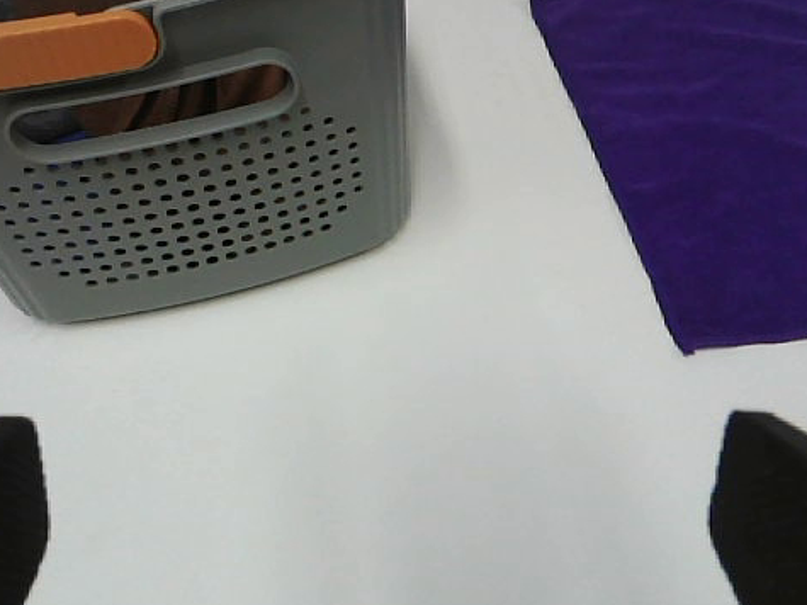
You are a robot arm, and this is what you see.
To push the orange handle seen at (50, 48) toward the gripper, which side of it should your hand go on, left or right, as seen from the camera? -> left
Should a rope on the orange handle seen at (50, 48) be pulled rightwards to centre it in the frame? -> yes
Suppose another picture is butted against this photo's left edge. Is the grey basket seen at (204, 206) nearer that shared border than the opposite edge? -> yes
